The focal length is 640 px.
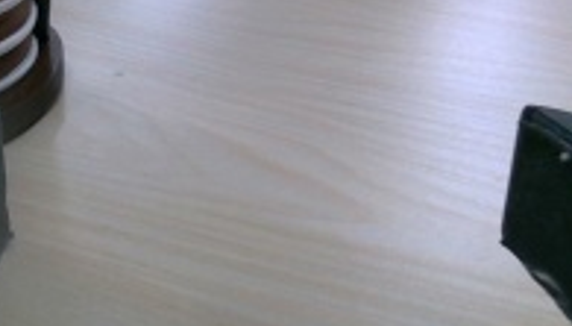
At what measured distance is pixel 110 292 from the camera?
161 mm

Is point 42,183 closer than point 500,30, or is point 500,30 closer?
point 42,183

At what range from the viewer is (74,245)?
171 mm

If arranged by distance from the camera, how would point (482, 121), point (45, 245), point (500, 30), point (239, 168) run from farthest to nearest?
1. point (500, 30)
2. point (482, 121)
3. point (239, 168)
4. point (45, 245)

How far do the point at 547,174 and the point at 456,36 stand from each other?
0.793 feet

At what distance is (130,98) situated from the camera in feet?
0.762

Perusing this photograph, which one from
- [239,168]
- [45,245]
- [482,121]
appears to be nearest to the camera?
[45,245]

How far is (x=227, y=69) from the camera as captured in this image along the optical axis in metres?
0.260

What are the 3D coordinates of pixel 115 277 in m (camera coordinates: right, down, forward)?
(-0.045, 0.030, 0.166)

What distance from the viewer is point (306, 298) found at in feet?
0.563

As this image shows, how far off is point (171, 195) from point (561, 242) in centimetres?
12.6

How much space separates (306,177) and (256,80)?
6.2 centimetres

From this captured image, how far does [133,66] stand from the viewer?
0.250 m

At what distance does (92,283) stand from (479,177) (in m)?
0.133

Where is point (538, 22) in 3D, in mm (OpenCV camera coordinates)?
(130, -75, 347)

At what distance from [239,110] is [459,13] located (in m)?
0.162

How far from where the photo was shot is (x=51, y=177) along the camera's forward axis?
0.624ft

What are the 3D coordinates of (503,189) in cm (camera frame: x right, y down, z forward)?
(7.0, 0.8, 22.3)

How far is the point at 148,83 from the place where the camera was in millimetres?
242

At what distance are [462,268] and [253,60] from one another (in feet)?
0.409

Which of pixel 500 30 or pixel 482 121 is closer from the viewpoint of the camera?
pixel 482 121

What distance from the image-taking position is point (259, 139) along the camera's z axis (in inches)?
8.85

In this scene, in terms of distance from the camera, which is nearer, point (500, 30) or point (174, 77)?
point (174, 77)
